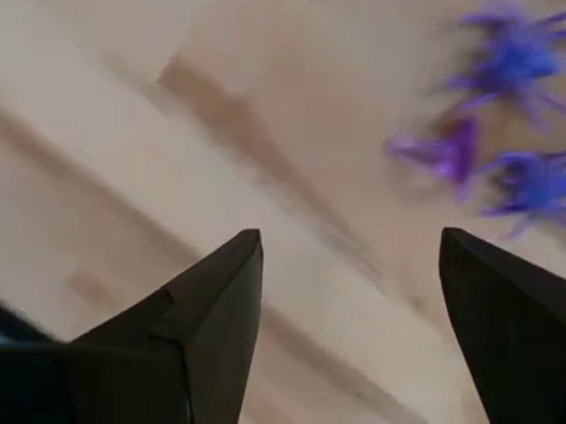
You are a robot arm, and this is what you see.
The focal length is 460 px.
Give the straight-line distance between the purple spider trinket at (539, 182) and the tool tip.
5.4 cm
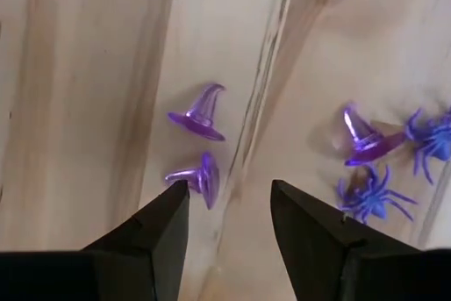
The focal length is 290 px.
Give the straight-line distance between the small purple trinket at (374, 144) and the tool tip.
6.1 cm
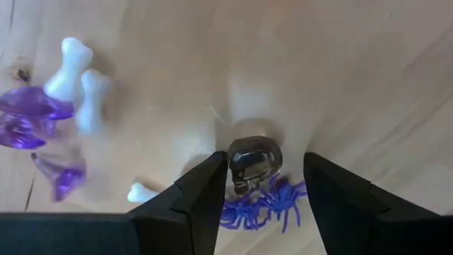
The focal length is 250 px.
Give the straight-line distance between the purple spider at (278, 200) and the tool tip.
2.1 cm
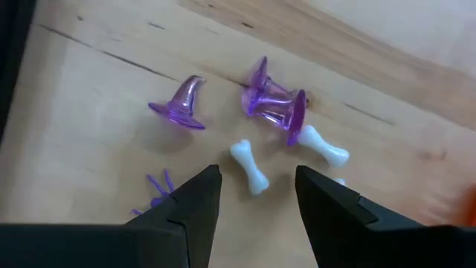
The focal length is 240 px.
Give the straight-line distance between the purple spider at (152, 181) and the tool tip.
4.8 cm
